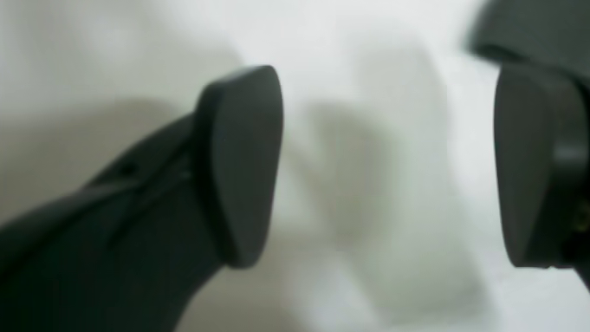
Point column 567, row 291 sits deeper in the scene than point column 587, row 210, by 1.9 inches.
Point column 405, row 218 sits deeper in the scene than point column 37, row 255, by 2.7 inches.
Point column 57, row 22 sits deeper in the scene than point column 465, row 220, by 1.1 inches.
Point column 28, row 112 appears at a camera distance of 6.2 inches.
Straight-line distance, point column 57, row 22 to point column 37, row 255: 4.6 inches.
